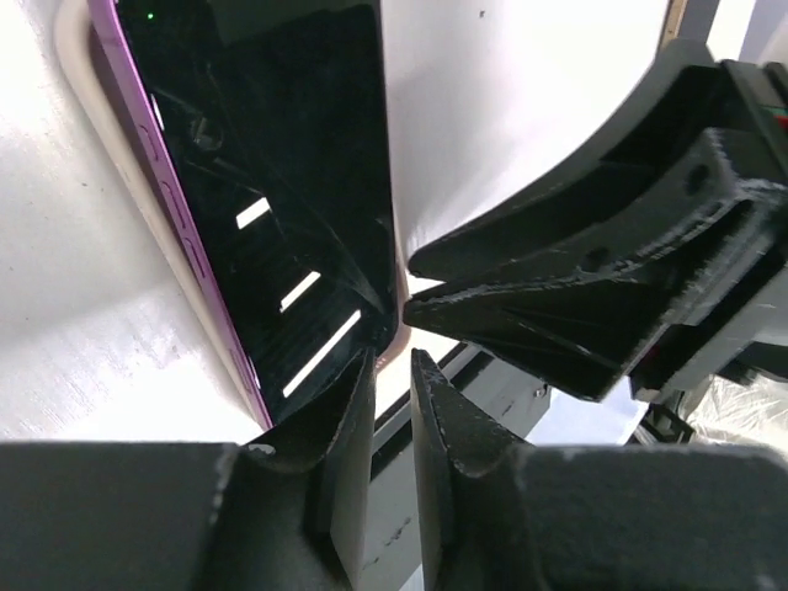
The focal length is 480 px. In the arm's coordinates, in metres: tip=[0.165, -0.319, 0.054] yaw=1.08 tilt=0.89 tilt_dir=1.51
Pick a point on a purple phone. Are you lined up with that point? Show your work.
Purple phone: at (255, 97)
Going straight down, the gripper lands at: (335, 326)
Offset right in the picture ≈ -0.021 m
Offset up in the picture ≈ 0.076 m
Picture right, in the arm's axes = (cos(yaw), sin(yaw)) = (cos(1.08), sin(1.08)) = (0.471, 0.882)
Picture up, in the arm's axes = (-sin(yaw), cos(yaw)) = (-0.882, 0.471)
Move = offset right * picture right + offset up * picture up = -0.021 * (0.471, 0.882) + 0.076 * (-0.882, 0.471) = (-0.077, 0.017) m
Goal = tip + move = (0.165, -0.319) + (-0.077, 0.017) = (0.088, -0.302) m
Distance to move = sqrt((-0.077)^2 + 0.017^2) = 0.079 m
Lined up (within 0.02 m)? 0.079 >= 0.02, so no
